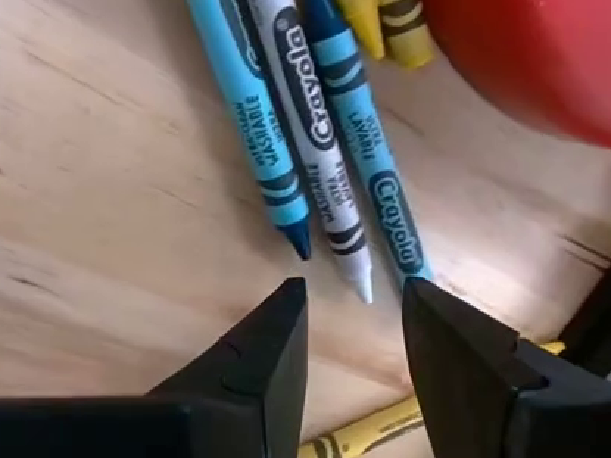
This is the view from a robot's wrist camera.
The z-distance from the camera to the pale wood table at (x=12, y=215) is 10 cm.
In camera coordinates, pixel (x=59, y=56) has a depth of 9 cm.
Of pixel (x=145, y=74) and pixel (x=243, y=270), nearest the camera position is pixel (x=145, y=74).
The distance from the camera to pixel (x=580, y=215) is 14 cm.
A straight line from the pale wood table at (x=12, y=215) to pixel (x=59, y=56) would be 3 cm long.
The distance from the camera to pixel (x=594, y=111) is 10 cm.
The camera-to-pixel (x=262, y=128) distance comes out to 10 cm.
